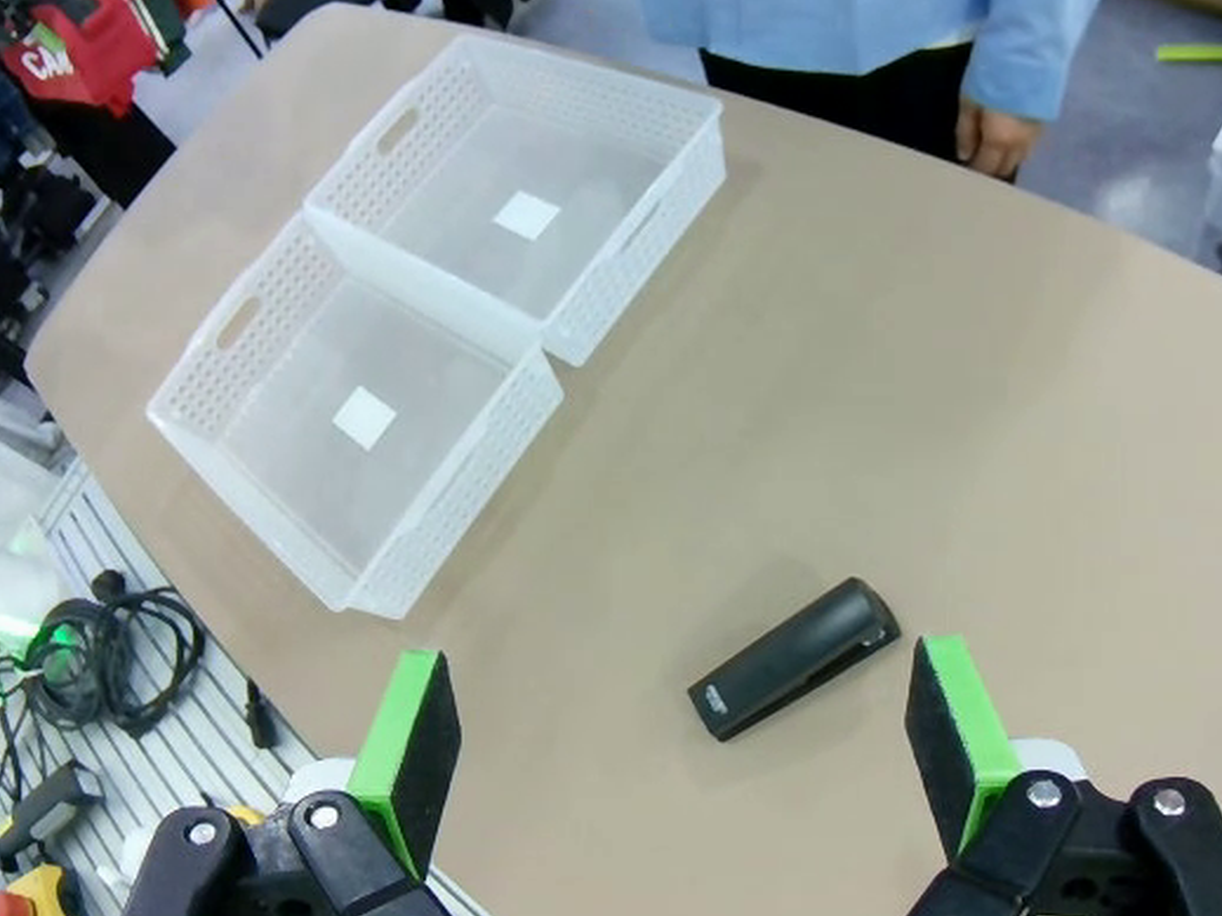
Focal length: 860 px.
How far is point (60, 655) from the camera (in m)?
0.750
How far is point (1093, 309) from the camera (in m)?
0.517
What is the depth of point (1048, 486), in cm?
47.7
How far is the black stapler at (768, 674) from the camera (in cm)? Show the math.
Real size ≈ 11.4 cm
Edges: (701, 717), (884, 601)
Size in pixels = sqrt((884 - 701)^2 + (717 - 601)^2) = 217 px
Distance = focal length * real size / size in pixels = 860 * 11.4 / 217 = 45.2 cm
